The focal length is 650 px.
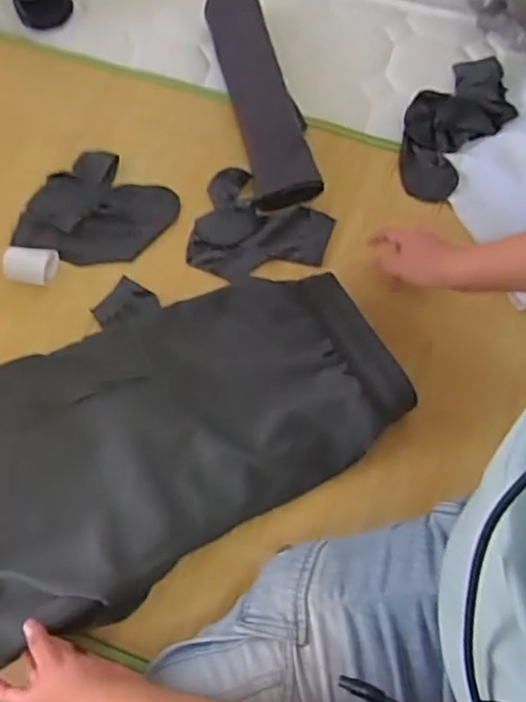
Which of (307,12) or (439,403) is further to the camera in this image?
(307,12)

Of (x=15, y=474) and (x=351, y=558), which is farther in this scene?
(x=15, y=474)

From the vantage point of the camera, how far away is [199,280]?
2.709 feet

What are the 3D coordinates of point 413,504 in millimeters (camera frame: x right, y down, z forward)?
(169, 174, 733)

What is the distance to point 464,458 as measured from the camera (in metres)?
0.76

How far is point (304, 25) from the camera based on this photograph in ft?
3.50

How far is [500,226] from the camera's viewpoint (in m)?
0.88

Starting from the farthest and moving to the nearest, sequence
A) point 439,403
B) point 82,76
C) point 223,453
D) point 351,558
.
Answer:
point 82,76 > point 439,403 > point 223,453 > point 351,558

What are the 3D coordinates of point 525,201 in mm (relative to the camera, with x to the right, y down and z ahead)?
(344, -195, 891)

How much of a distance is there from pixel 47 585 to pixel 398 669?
0.35 m

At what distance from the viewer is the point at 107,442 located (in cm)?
72.3

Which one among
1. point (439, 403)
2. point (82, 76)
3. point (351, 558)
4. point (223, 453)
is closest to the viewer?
point (351, 558)

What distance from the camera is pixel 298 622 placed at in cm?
56.2

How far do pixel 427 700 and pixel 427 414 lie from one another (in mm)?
343

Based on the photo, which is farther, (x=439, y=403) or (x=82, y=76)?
(x=82, y=76)

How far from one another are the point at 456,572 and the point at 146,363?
41.4 centimetres

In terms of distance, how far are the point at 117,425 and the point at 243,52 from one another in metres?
0.58

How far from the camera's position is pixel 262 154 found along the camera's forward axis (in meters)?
0.91

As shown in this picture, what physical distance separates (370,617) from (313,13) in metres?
0.94

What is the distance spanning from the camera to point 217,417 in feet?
2.35

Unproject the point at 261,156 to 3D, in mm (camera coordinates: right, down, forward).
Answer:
(-4, -267, 910)

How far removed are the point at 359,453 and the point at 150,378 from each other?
0.25 metres

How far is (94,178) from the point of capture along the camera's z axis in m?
0.90
